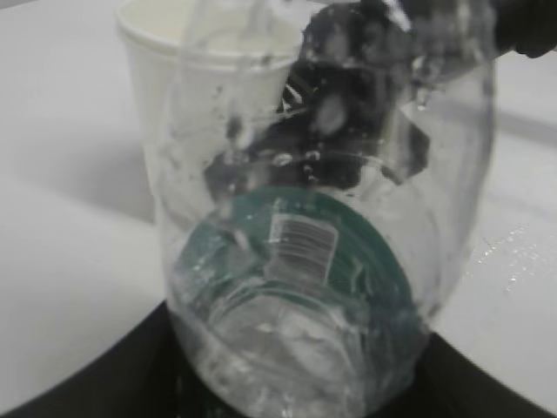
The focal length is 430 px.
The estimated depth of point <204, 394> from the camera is 7.0 cm.
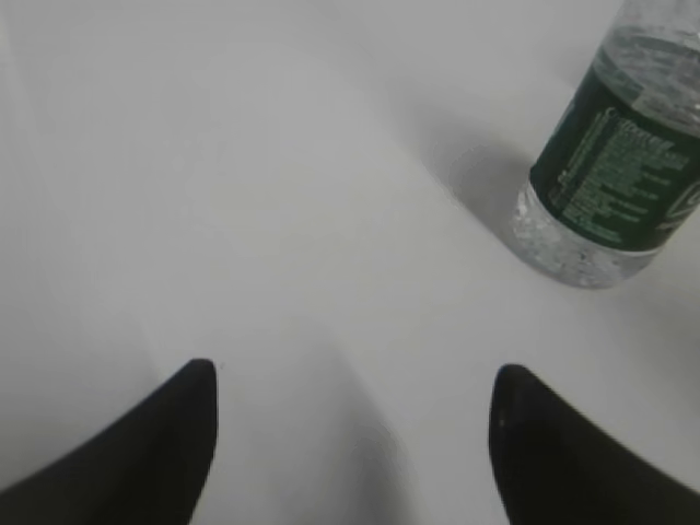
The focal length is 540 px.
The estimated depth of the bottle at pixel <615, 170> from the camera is 16.0 cm.
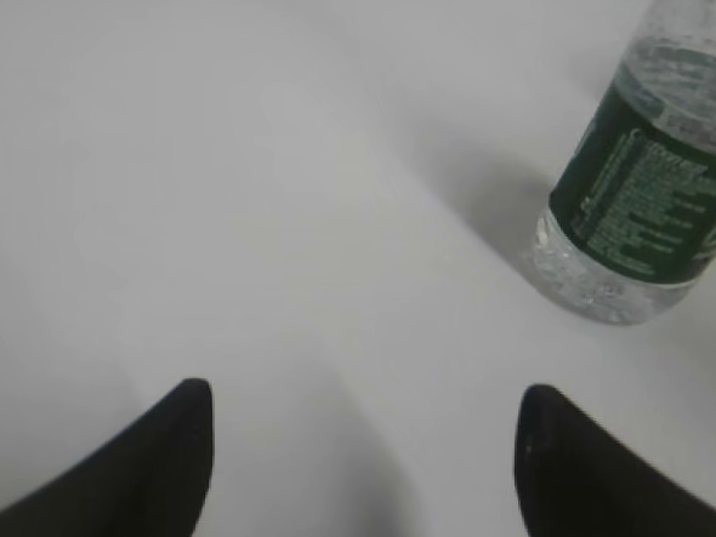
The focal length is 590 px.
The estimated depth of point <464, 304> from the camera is 19.0 cm.
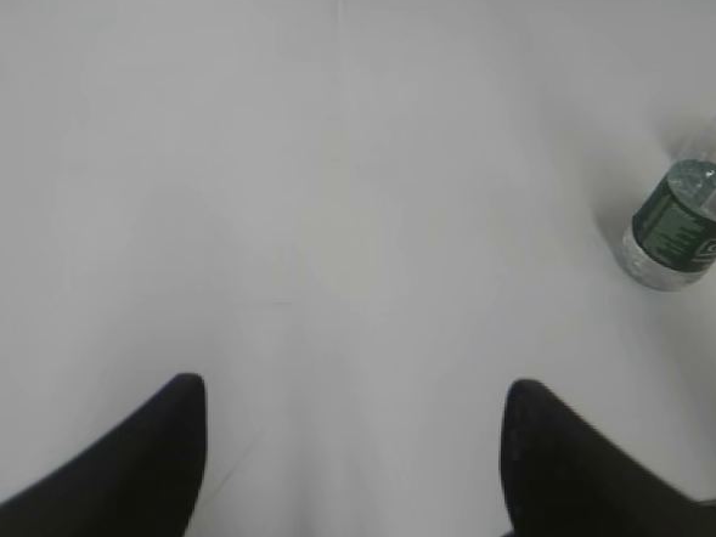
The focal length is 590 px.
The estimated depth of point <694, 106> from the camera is 53.8 cm.
